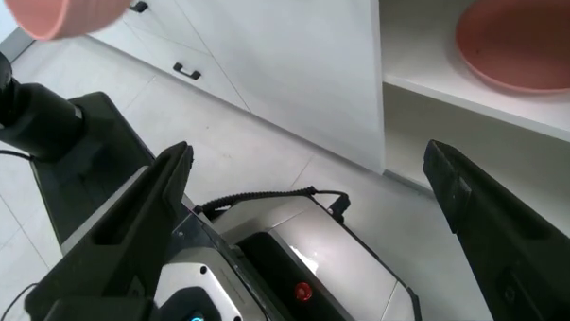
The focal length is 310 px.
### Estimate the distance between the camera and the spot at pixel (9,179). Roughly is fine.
Approx. 1.20 metres.

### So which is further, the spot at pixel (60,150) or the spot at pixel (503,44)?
The spot at pixel (60,150).

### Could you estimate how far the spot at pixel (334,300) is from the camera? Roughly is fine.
Approx. 0.50 metres.

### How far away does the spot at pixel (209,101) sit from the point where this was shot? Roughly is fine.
Approx. 1.00 metres.

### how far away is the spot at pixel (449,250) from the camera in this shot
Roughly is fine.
Approx. 0.62 metres.

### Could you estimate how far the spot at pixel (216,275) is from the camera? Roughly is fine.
Approx. 0.28 metres.

